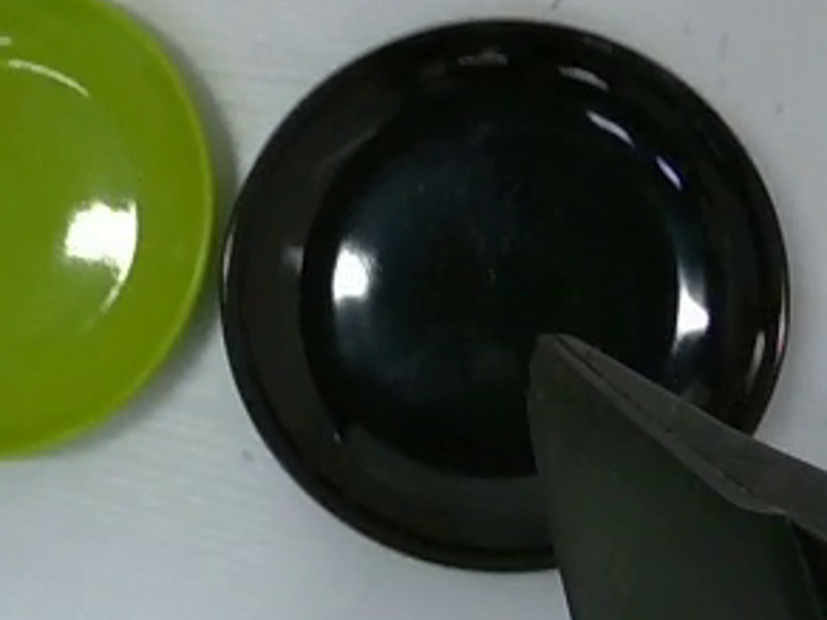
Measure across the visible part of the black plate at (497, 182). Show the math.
Physical size ≈ 14.9 cm
Opposite edges: (264, 438), (726, 130)
Size in pixels = sqrt((726 - 264)^2 + (438 - 130)^2) = 555 px
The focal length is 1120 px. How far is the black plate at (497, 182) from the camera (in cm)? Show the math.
Distance = focal length * physical size / size in pixels = 1120 * 14.9 / 555 = 30.1 cm
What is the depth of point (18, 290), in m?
0.343
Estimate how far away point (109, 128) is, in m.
0.339
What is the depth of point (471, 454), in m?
0.306
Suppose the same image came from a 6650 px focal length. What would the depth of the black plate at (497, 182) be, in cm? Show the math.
Distance = focal length * physical size / size in pixels = 6650 * 14.9 / 555 = 178.5 cm
